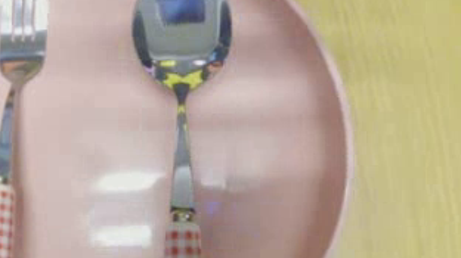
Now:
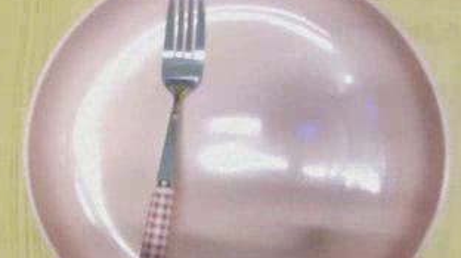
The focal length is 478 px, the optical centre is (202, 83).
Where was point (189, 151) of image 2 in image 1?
[33, 138]
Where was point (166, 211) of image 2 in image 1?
[4, 213]
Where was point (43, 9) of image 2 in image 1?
out of view
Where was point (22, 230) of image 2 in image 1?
out of view
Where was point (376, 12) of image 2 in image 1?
out of view
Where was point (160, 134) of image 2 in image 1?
out of view
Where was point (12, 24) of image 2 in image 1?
out of view
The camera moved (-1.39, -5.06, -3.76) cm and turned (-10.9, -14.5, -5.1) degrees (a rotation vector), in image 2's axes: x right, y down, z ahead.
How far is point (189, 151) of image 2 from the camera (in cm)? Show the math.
In image 1: (33, 138)
Lens distortion: too large to triangulate
Depth ≈ 23.4 cm
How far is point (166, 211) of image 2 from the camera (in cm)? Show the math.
In image 1: (4, 213)
Lens distortion: too large to triangulate
Depth ≈ 22.5 cm
